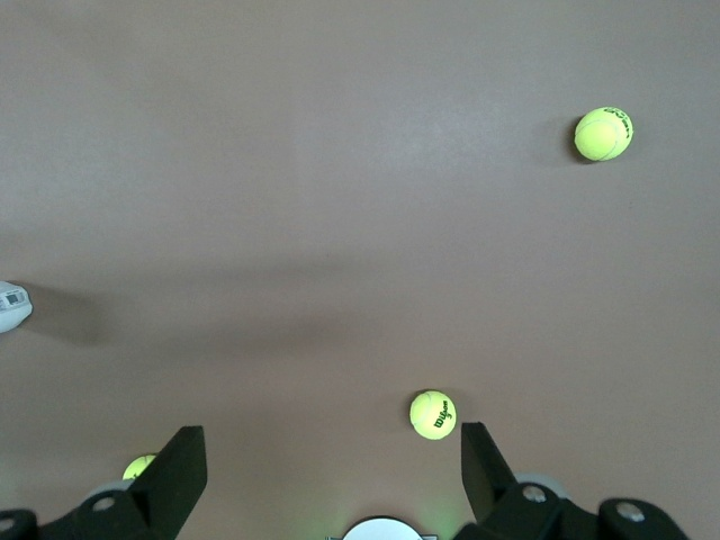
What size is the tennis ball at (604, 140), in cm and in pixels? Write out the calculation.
Real size: about 6.6 cm
Opposite edges: (604, 107), (604, 160)
Size in pixels = 160 - 107 = 53 px
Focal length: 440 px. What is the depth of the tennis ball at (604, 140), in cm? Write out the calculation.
Depth = focal length * real size / size in pixels = 440 * 6.6 / 53 = 54.8 cm
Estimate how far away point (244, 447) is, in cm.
70.3
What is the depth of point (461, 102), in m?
0.591
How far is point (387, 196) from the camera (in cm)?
61.8
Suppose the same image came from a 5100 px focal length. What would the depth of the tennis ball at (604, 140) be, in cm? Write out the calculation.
Depth = focal length * real size / size in pixels = 5100 * 6.6 / 53 = 635.1 cm
